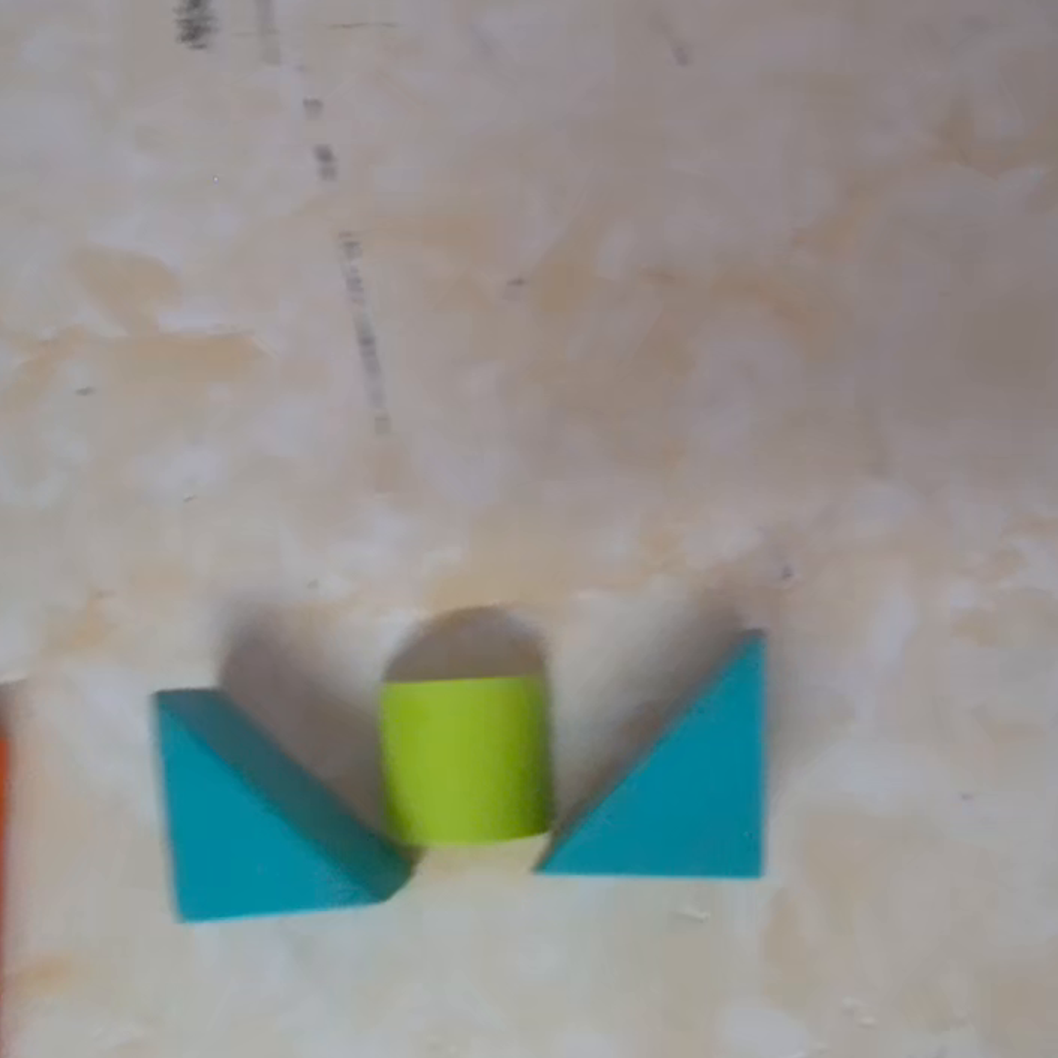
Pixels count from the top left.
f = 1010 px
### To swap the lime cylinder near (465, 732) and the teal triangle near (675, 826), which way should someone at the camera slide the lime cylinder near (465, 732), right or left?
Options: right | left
right

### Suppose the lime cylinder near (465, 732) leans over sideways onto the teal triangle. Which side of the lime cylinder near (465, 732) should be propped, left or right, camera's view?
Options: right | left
right

